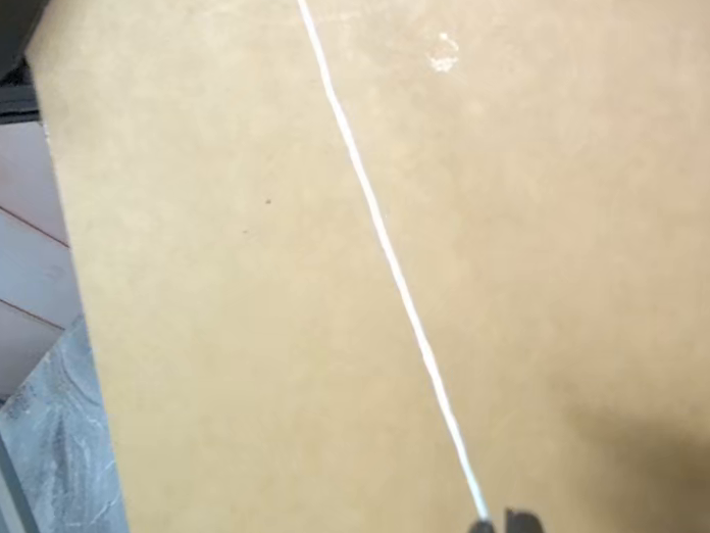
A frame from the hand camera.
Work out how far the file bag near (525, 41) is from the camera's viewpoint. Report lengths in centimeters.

about 10.3 centimeters

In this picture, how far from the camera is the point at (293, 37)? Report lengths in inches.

about 5.1 inches

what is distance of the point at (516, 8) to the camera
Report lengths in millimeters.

about 102 millimeters

